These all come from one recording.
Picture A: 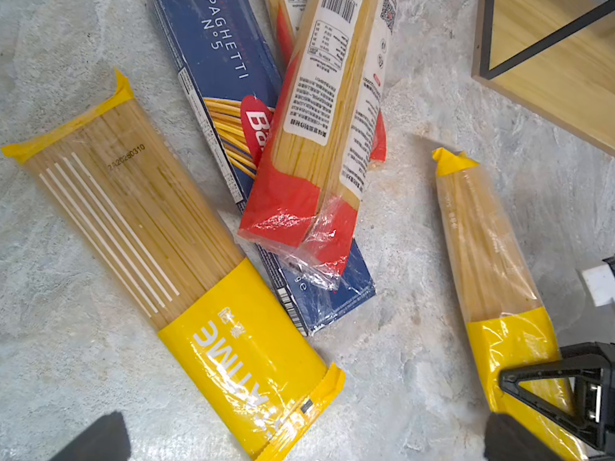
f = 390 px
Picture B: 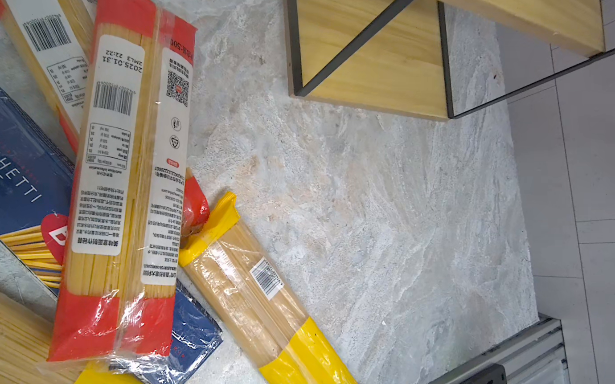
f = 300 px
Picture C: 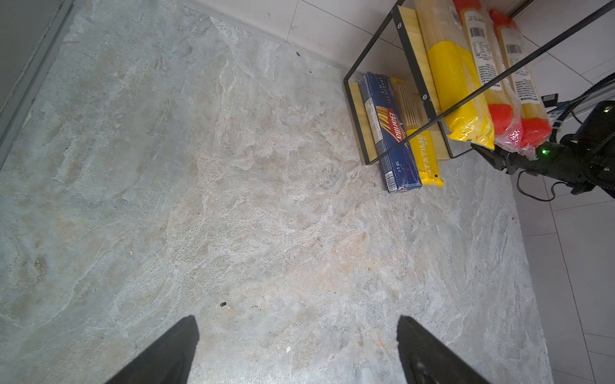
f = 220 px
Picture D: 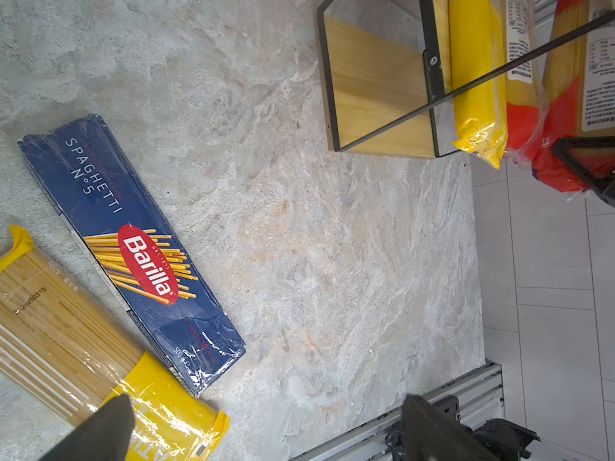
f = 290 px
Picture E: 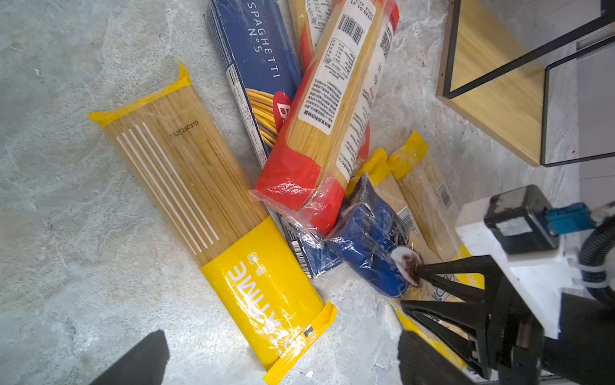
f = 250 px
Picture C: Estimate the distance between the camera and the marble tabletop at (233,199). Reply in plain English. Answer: About 14.5 in from the camera.
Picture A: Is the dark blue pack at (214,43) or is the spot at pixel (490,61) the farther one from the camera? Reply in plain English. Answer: The spot at pixel (490,61) is the farther one.
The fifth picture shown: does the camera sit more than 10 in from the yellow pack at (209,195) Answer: no
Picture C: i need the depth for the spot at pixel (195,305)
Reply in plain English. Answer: About 12.3 in from the camera.
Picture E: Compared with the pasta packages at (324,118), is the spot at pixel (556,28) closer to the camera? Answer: no
